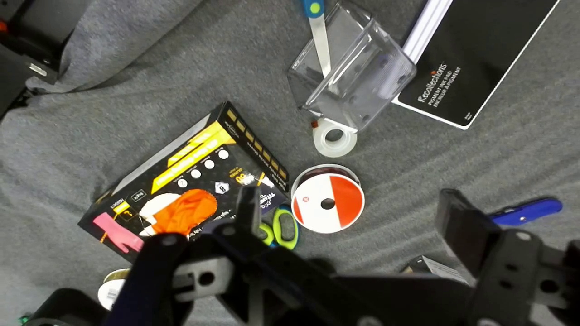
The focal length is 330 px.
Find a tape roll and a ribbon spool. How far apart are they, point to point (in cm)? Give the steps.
Tape roll: pixel (335, 148), depth ~ 42.9 cm
Ribbon spool: pixel (327, 194), depth ~ 45.2 cm
Gap across the image ~ 6.1 cm
Depth gap = 45.2 - 42.9 = 2.3 cm
Distance = sqrt(gap across the image**2 + depth gap**2) = sqrt(6.1**2 + 2.3**2) = 6.5 cm
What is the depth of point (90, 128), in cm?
42.2
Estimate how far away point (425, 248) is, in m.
0.54
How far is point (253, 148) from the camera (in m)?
0.41
